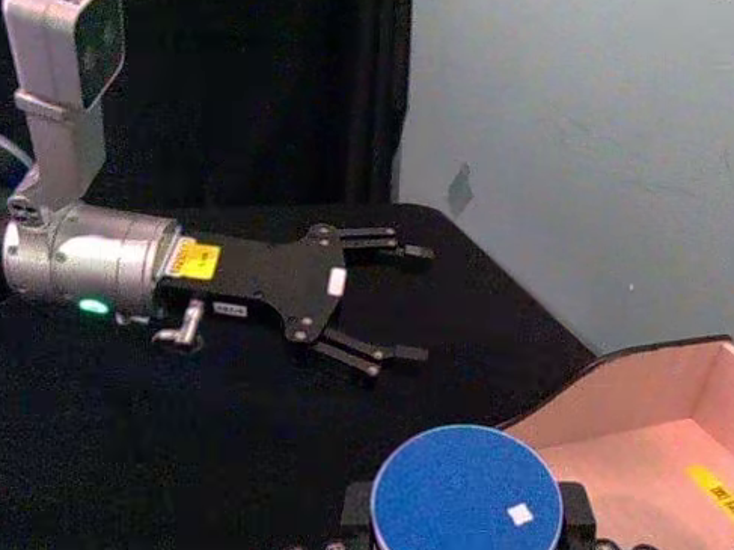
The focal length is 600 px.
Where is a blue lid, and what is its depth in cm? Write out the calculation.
Position in the image: (466, 502)
Edges: (371, 507), (561, 507)
Span in the image = 561 - 371 = 190 px
True span ≈ 4.6 cm
Depth = focal length * true span / span in the image = 600 * 4.6 / 190 = 14.5 cm
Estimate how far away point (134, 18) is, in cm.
72.0
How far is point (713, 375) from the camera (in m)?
0.33
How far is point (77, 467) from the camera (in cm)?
37.3
